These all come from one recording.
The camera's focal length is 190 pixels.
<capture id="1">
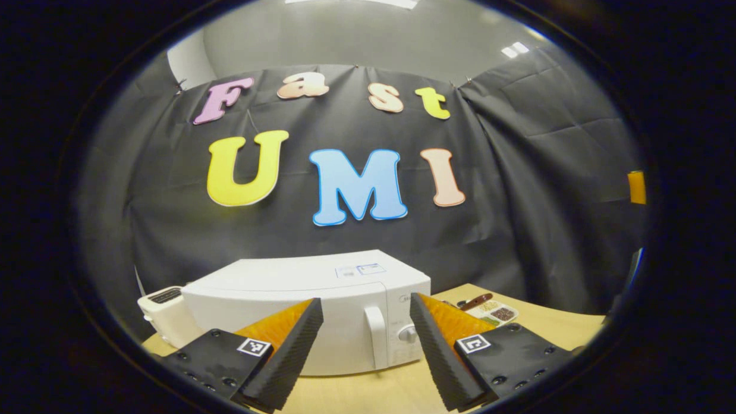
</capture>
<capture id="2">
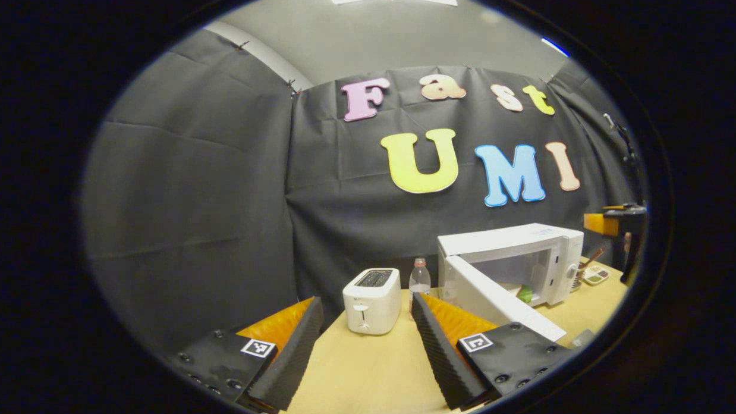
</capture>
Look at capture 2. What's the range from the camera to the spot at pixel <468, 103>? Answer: Maybe 77 centimeters.
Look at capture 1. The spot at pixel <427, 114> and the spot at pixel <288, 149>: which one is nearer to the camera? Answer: The spot at pixel <288, 149> is in front.
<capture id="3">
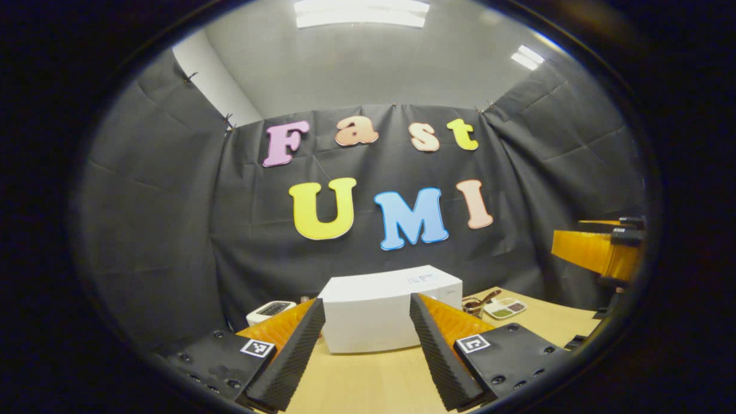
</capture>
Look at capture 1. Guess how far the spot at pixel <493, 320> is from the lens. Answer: Roughly 36 centimeters from the viewpoint.
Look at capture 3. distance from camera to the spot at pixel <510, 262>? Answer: The camera is 84 centimeters from the spot at pixel <510, 262>.
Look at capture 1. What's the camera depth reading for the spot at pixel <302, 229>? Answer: Roughly 61 centimeters from the viewpoint.
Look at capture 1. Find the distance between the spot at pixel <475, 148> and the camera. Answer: Depth: 92 centimeters.
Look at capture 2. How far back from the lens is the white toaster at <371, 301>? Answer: That's 42 centimeters.
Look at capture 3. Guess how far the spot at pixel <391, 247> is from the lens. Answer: The camera is 89 centimeters from the spot at pixel <391, 247>.
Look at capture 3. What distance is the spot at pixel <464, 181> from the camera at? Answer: Close to 103 centimeters.
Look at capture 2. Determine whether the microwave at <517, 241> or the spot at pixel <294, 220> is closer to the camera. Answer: The microwave at <517, 241> is nearer.
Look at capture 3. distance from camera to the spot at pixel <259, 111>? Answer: It's roughly 222 centimeters from the lens.
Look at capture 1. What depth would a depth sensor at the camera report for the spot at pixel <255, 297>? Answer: 20 centimeters.
